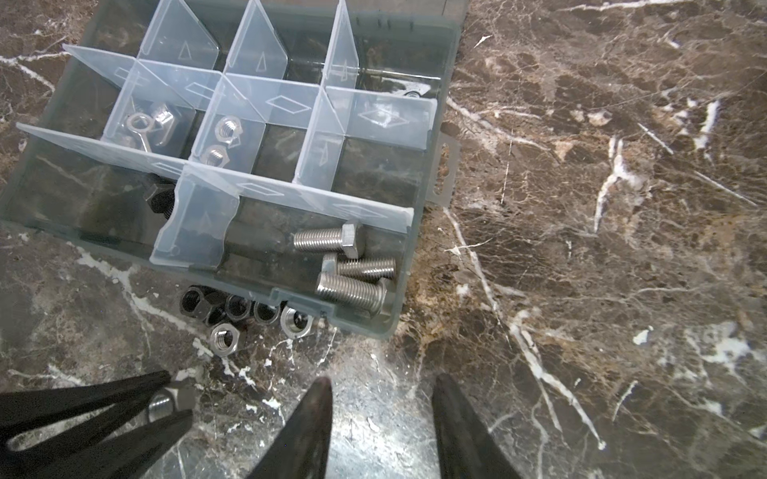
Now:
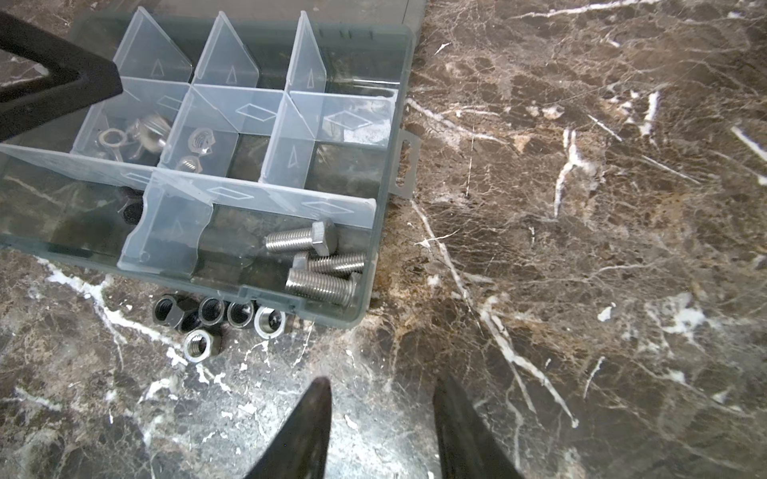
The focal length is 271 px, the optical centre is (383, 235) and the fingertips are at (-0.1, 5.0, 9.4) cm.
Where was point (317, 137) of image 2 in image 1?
[347, 132]
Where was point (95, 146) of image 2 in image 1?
[122, 130]
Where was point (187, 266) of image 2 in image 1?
[213, 258]
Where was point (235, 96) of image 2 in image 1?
[267, 87]
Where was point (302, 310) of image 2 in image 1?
[334, 318]
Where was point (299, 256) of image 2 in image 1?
[327, 258]
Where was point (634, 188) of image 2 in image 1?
[683, 206]
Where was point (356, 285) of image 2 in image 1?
[386, 293]
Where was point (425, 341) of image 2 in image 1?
[451, 350]
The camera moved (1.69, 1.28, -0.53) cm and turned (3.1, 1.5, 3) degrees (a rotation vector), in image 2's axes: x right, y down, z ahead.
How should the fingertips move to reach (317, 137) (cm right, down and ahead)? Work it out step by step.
Same point in image 1: (347, 132)
Lens distortion: small
Without the rotation = (347, 132) rotated by (-3.1, -1.5, -3) degrees = (336, 150)
Parallax in x = 336 - 317 = 19 px
Pixels from centre = 336 - 383 = -47 px
Depth = (focal length * move right - pixels from centre * move ahead) / parallax = (271 * 1.69 - (-47) * (-0.53)) / 19 = (457.99 - 24.91) / 19 = 433.08 / 19 = 22.8 cm
Right of the camera ≈ -5.5 cm
Down from the camera ≈ -7.8 cm
From the fingertips = (right, down, depth) - fingertips = (-5.5, -7.8, 22.8) - (-0.1, 5.0, 9.4) = (-5.4, -12.8, 13.4) cm
Between the fingers? no
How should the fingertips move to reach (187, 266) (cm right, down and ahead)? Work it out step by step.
Same point in image 1: (213, 258)
Lens distortion: small
Without the rotation = (213, 258) rotated by (-3.1, -1.5, -3) degrees = (204, 283)
Parallax in x = 204 - 187 = 17 px
Pixels from centre = 204 - 383 = -179 px
Depth = (focal length * move right - pixels from centre * move ahead) / parallax = (271 * 1.69 - (-179) * (-0.53)) / 17 = (457.99 - 94.87) / 17 = 363.12 / 17 = 21.4 cm
Right of the camera ≈ -15.6 cm
Down from the camera ≈ 2.2 cm
From the fingertips = (right, down, depth) - fingertips = (-15.6, 2.2, 21.4) - (-0.1, 5.0, 9.4) = (-15.5, -2.8, 12.0) cm
Between the fingers? no
